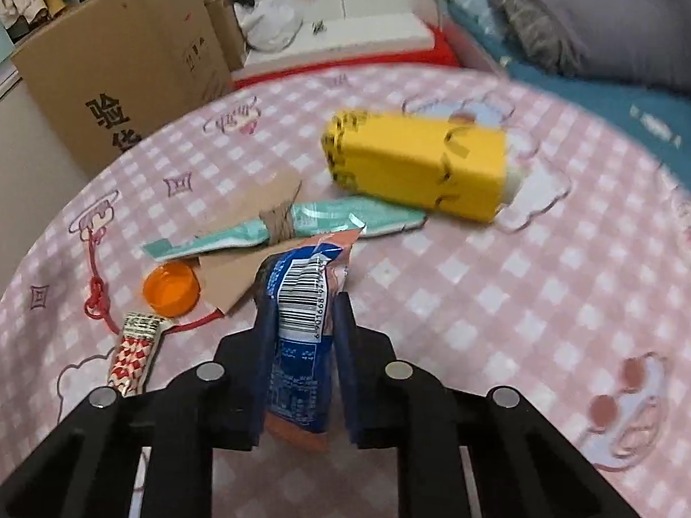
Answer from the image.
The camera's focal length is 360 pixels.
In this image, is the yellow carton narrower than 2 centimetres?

no

